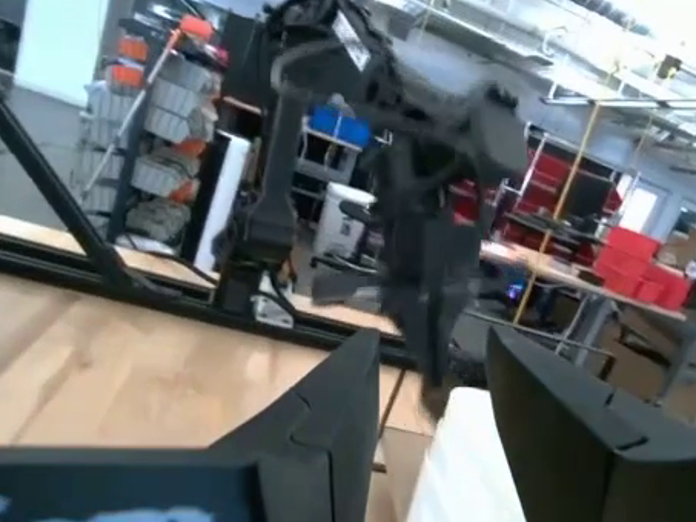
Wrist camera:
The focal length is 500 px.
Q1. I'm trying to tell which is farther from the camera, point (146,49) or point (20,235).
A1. point (146,49)

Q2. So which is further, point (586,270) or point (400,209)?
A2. point (586,270)

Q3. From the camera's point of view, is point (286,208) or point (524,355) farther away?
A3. point (286,208)

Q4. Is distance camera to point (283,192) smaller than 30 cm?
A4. no

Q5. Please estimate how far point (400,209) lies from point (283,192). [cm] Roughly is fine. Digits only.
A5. 27

